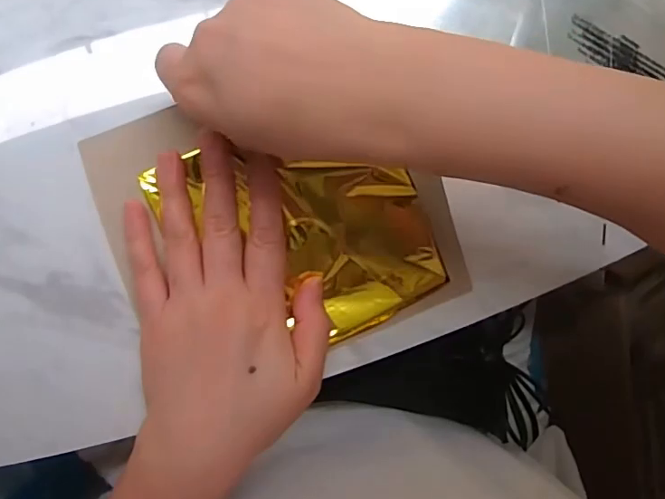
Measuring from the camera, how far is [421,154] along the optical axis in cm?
19.9

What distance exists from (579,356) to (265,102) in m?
0.710

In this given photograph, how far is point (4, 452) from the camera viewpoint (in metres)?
0.283

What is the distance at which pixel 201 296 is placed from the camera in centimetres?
28.6

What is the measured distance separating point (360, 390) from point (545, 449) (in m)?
0.243

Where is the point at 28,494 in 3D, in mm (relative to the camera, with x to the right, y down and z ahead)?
(-416, 346, 634)

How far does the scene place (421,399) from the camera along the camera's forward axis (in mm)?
435

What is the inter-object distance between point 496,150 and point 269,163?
0.150 meters

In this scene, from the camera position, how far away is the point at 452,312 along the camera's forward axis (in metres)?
0.340

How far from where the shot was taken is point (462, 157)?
0.197m

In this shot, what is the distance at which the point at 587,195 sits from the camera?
0.194 m

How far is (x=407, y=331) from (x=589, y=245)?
0.146 metres

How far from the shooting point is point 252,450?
0.912 feet

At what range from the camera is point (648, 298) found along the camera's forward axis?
73.0 cm

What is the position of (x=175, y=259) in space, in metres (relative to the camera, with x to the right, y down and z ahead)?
(-0.084, 0.006, 0.290)

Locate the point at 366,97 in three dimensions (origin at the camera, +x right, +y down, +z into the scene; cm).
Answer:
(1.3, -5.5, 19.9)
